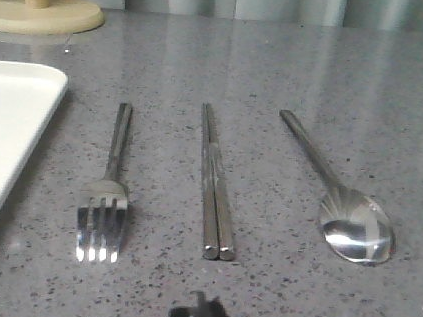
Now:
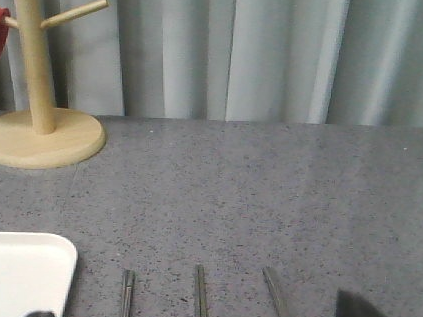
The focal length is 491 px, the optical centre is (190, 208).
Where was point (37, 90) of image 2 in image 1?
out of view
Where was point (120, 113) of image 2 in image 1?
[121, 7]
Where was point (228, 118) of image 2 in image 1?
[237, 17]
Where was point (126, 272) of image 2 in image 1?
[123, 104]
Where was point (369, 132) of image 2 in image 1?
[389, 34]
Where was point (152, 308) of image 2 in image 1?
[153, 131]
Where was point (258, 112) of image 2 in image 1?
[270, 10]
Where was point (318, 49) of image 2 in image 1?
out of view
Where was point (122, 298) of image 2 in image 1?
[118, 120]
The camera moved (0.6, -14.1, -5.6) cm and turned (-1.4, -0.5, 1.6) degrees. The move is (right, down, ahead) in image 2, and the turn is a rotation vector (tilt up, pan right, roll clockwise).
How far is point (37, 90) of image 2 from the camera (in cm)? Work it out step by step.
Same point in image 1: out of view, so can't triangulate
Estimated depth ≈ 58.0 cm
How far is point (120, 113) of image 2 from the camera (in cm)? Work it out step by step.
Same point in image 1: (121, 7)
Lens distortion: small
Corrected for the turn = (121, 7) rotated by (1.4, 0.5, -1.6) degrees = (119, -5)
Parallax in y = -5 − 113 = -118 px
Pixels from centre = -5 − 208 = -213 px
Depth = (focal length × move down − pixels from centre × move ahead) / parallax = (491 × (-14.1) − (-213) × (-5.6)) / (-118) = (-6923.1 − 1192.8) / (-118) = -8115.9 / (-118) = 68.8 cm
